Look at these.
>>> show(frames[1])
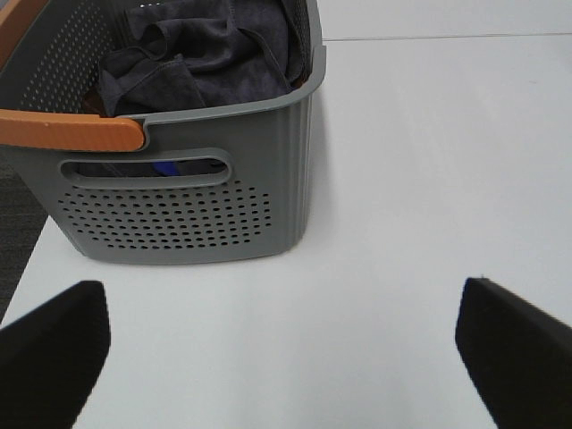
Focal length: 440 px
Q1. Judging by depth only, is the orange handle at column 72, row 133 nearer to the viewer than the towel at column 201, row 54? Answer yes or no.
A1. Yes.

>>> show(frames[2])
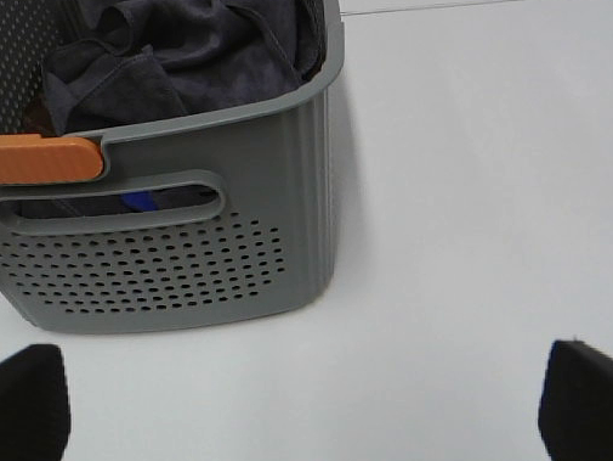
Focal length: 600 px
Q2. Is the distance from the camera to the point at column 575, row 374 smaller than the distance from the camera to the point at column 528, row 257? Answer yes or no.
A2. Yes.

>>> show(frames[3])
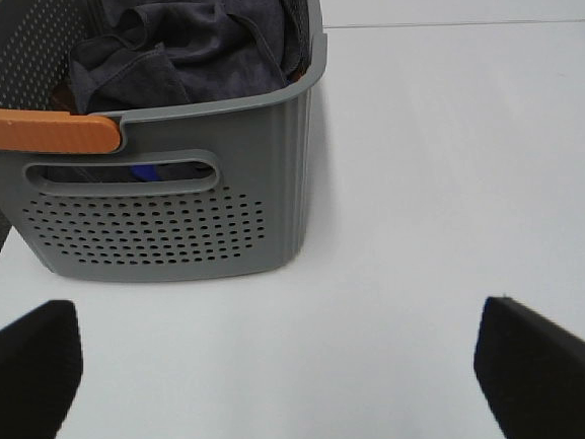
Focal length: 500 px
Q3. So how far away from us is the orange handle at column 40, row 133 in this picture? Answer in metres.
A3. 0.274 m.

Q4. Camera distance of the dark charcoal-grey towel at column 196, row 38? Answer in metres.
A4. 0.516 m.

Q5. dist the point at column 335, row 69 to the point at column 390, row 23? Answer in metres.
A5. 0.139 m.

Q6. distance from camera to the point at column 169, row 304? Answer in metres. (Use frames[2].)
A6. 0.394 m.

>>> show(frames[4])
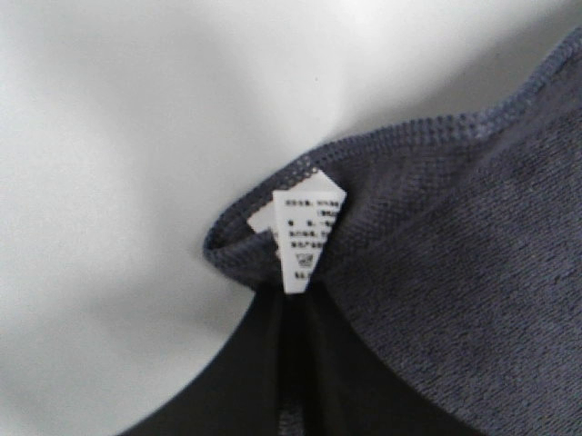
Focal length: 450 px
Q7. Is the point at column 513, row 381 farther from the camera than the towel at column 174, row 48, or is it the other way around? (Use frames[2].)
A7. The towel at column 174, row 48.

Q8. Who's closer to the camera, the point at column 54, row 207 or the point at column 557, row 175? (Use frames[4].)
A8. The point at column 54, row 207.

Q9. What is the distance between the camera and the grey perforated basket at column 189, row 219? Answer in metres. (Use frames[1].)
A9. 0.365 m.

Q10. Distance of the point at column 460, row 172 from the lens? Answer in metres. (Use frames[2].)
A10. 0.512 m.

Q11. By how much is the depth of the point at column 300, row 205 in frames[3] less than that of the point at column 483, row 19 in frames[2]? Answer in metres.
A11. 0.282 m.

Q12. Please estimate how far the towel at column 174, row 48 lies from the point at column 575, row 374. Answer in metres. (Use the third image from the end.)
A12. 0.489 m.

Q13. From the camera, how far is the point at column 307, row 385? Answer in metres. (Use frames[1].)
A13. 0.350 m.

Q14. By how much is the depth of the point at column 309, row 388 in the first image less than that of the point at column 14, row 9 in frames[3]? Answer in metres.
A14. 0.080 m.

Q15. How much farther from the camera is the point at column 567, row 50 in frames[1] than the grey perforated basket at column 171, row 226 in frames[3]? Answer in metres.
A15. 0.302 m.

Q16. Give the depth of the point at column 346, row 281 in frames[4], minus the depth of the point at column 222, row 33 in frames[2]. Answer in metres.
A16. -0.379 m.

